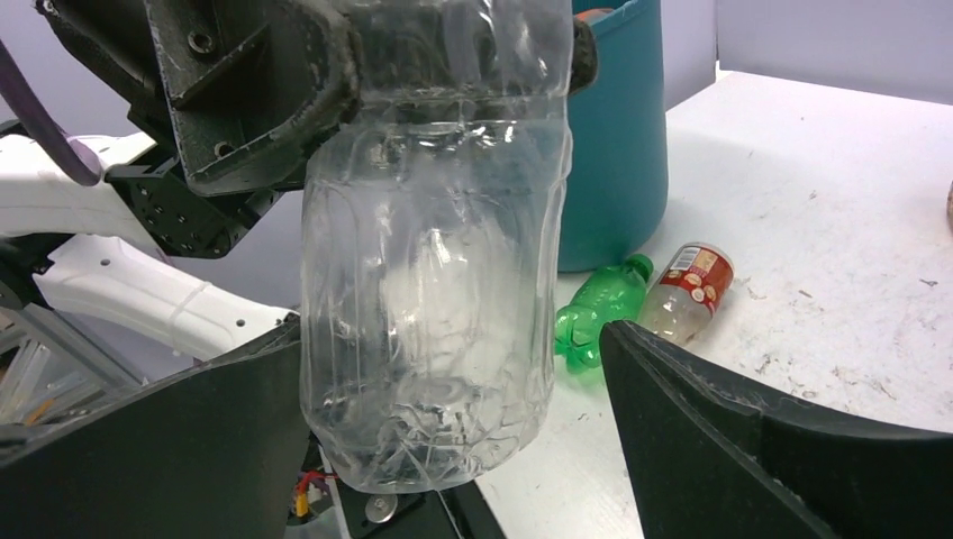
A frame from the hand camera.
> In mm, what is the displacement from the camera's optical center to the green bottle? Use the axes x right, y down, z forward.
(130, 27, 461)
